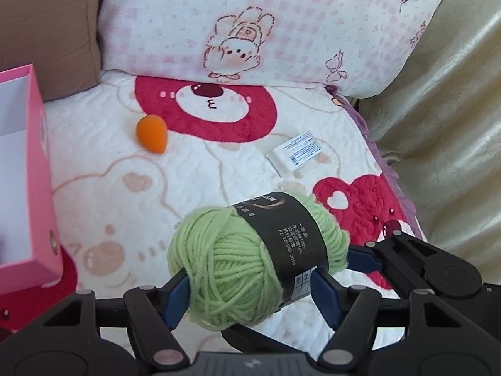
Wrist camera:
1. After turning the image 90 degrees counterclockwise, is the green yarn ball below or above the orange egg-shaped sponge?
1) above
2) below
1
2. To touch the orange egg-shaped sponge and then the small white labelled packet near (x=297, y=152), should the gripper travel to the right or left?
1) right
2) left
1
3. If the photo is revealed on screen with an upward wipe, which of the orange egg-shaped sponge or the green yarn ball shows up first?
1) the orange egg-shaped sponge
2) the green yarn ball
2
